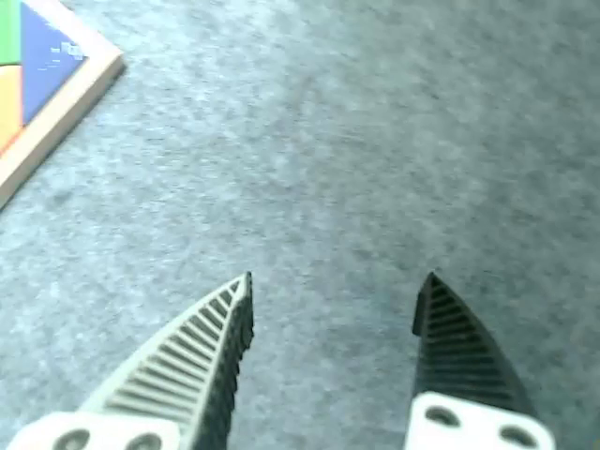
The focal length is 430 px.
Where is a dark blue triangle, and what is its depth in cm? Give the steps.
Location: (51, 56)
Endpoints: (21, 63), (81, 61)
Size in pixels = √((81 − 21)² + (63 − 61)²) = 60 px
Real size ≈ 2.6 cm
Distance from the camera = focal length × real size / size in pixels = 430 × 2.6 / 60 = 18.6 cm
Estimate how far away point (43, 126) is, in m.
0.18
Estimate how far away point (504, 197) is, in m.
0.19
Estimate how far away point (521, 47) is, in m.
0.20
